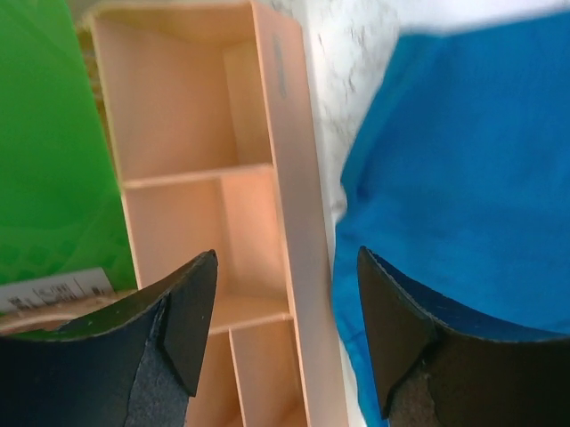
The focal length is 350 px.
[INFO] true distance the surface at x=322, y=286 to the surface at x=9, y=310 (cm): 21.4
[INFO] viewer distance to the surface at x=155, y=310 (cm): 8.4
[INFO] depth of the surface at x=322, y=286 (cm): 20.8
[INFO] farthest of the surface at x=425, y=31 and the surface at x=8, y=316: surface at x=8, y=316
